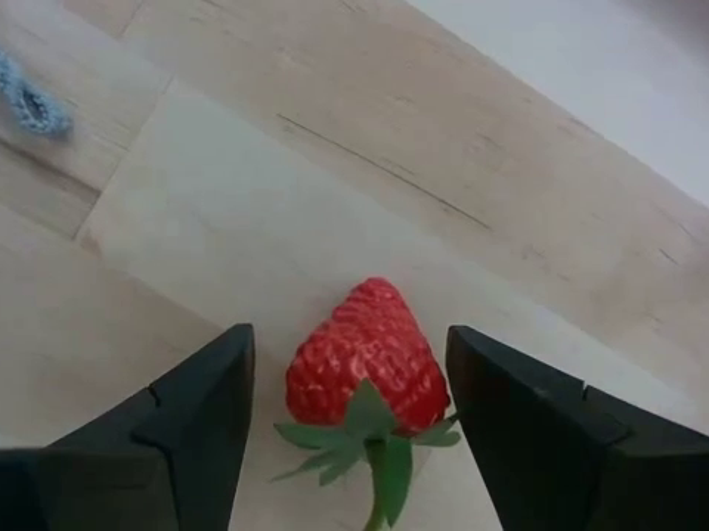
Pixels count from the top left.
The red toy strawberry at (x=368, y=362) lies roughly 14 mm from the fingertips.
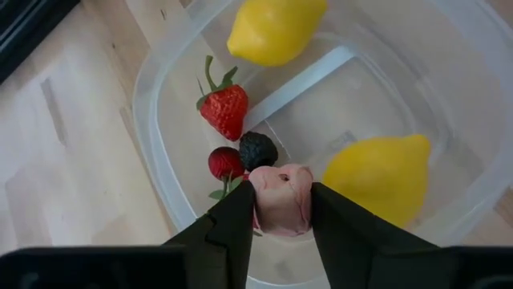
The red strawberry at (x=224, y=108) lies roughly 74 mm from the fingertips.
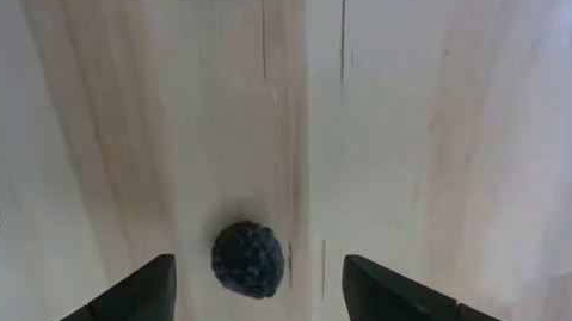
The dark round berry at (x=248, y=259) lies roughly 8 mm from the fingertips.
